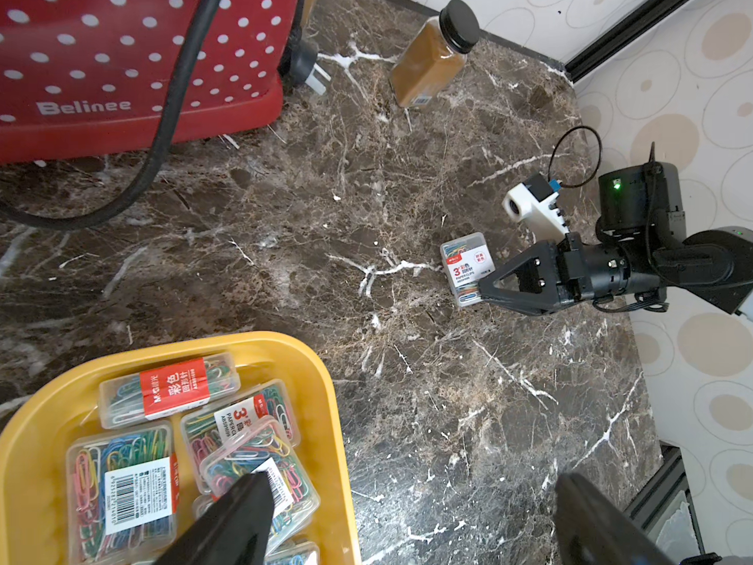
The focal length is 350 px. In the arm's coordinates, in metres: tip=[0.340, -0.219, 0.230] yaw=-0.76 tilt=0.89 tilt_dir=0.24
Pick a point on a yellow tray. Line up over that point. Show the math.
Yellow tray: pixel (57, 418)
Where the gripper would land: (271, 427)
Offset right in the image ≈ -0.107 m
Offset up in the image ≈ 0.010 m
Image right, in the arm's axes = (cos(yaw), sin(yaw)) = (cos(-0.76), sin(-0.76)) = (0.725, -0.689)
Image up, in the arm's axes = (-sin(yaw), cos(yaw)) = (0.689, 0.725)
Move = offset right × image right + offset up × image up = -0.107 × (0.725, -0.689) + 0.010 × (0.689, 0.725) = (-0.071, 0.081) m
New position = tip + move = (0.340, -0.219) + (-0.071, 0.081) = (0.269, -0.138) m
Distance to move = √((-0.071)² + 0.081²) = 0.108 m
Already lined up (within 0.02 m)? 0.108 ≥ 0.02, so no
